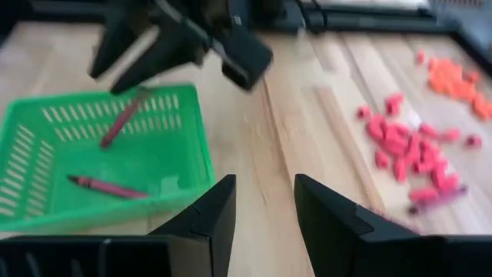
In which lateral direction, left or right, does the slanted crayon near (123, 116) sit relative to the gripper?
Left, I think.
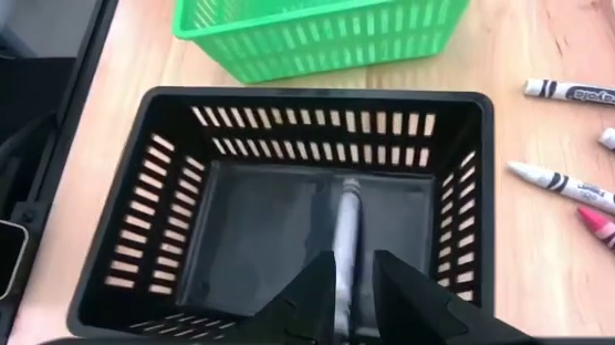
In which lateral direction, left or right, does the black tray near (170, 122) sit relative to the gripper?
Left, I think.
